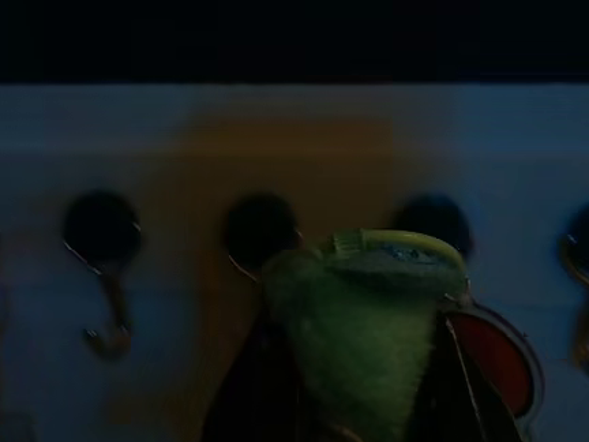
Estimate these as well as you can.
(1) What distance is the red tag at (499, 360) from the camera at?
[1] 0.391 m [2] 0.229 m [3] 0.134 m
Solution: 3
(2) What's the distance from my viewpoint to the point at (394, 220)?
[1] 0.014 m [2] 0.132 m [3] 0.030 m [4] 0.063 m
Solution: 2
(3) The green fob at (363, 317) is how far from the camera?
[1] 0.079 m [2] 0.051 m [3] 0.124 m
Solution: 1
(4) Find the depth of the point at (378, 202).
[1] 0.133 m [2] 0.200 m [3] 0.058 m [4] 0.088 m
Solution: 1
(5) Depth of the point at (55, 332) from the viewer?
[1] 0.150 m [2] 0.683 m [3] 0.412 m [4] 0.248 m
Solution: 1
